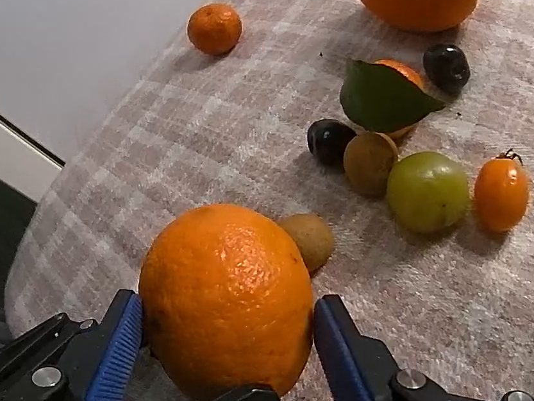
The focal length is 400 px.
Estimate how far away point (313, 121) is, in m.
0.207
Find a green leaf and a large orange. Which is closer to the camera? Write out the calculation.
Green leaf: at (379, 98), depth ≈ 15.1 cm
Large orange: at (226, 295), depth ≈ 10.6 cm
Comparison: 10.6 < 15.1
Answer: large orange
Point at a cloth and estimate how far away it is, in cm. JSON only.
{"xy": [533, 310], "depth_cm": 11.0}
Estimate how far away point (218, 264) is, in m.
0.110
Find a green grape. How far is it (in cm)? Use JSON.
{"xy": [429, 191], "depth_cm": 13.5}
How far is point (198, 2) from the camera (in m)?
0.353
